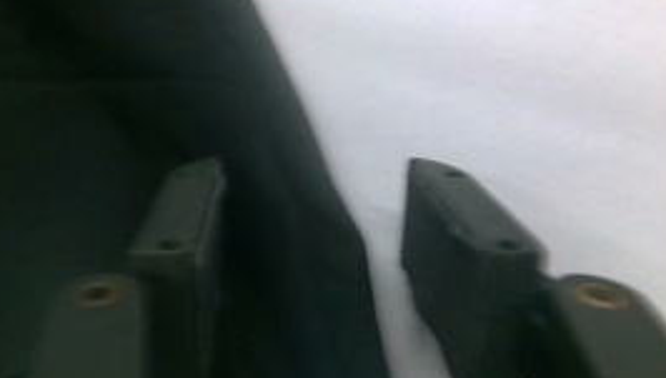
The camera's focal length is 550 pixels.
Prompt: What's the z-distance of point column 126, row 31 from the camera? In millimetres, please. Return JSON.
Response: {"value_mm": 143}

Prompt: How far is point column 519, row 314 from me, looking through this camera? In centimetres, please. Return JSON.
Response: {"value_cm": 7.3}

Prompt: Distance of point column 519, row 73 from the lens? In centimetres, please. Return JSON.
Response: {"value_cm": 14.7}

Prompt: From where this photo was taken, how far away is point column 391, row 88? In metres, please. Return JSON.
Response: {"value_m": 0.145}

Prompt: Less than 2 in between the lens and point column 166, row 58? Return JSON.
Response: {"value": false}

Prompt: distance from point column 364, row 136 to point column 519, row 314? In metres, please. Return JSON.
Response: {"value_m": 0.076}

